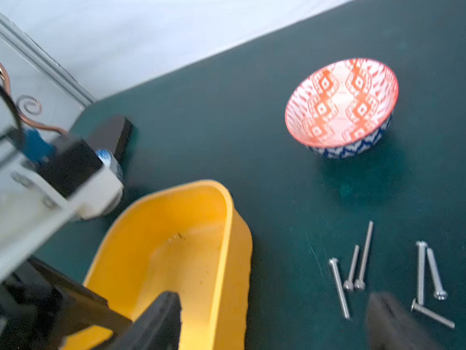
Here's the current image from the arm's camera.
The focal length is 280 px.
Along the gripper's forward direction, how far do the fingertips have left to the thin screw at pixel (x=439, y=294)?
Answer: 7.4 cm
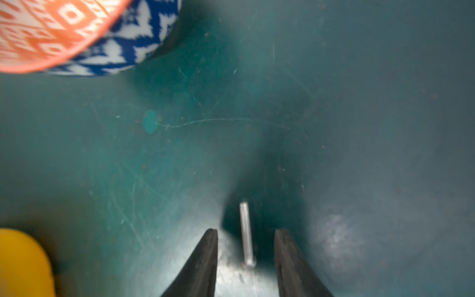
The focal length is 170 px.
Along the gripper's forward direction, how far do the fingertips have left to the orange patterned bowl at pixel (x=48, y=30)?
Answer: 4.6 cm
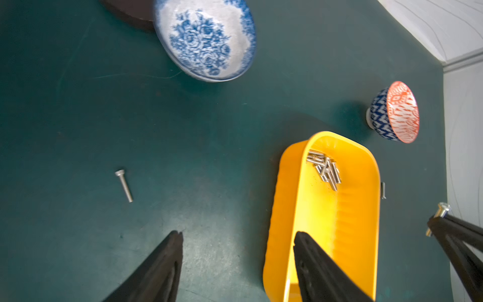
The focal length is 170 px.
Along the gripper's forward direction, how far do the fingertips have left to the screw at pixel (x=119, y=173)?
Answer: 8.8 cm
